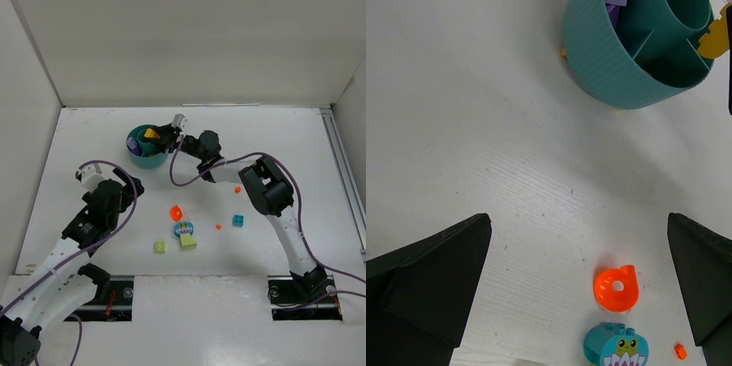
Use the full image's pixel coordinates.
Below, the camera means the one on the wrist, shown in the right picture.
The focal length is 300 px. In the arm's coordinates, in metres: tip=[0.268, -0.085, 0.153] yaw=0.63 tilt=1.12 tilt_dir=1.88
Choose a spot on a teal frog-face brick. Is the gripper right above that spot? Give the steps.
Teal frog-face brick: pixel (616, 347)
Spot straight below the gripper: (497, 223)
Error right in the picture ≈ 0.114 m
Error up in the picture ≈ -0.122 m
Picture right, in the arm's axes = (cos(yaw), sin(yaw)) = (cos(0.63), sin(0.63)) = (0.808, 0.589)
Picture up, in the arm's axes = (-sin(yaw), cos(yaw)) = (-0.589, 0.808)
Move = error right × picture right + error up × picture up = 0.114 × (0.808, 0.589) + (-0.122) × (-0.589, 0.808) = (0.164, -0.031) m
Target = tip + move = (0.268, -0.085) + (0.164, -0.031) = (0.432, -0.116) m
Distance to move = √(0.164² + (-0.031)²) = 0.167 m
Lined up (within 0.02 m)? 0.167 ≥ 0.02, so no
